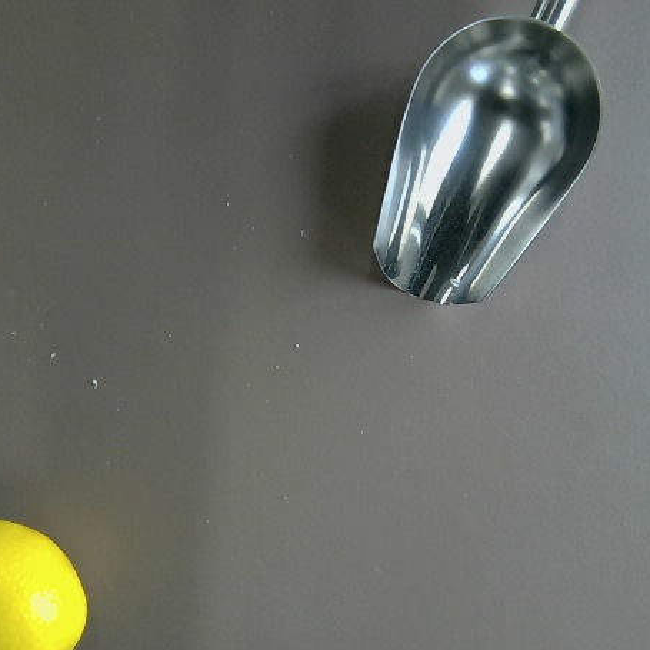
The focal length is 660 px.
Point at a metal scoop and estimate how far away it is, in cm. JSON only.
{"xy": [497, 132], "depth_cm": 35.4}
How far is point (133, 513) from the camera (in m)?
0.371
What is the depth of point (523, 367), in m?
0.378
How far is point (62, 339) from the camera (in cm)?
36.3
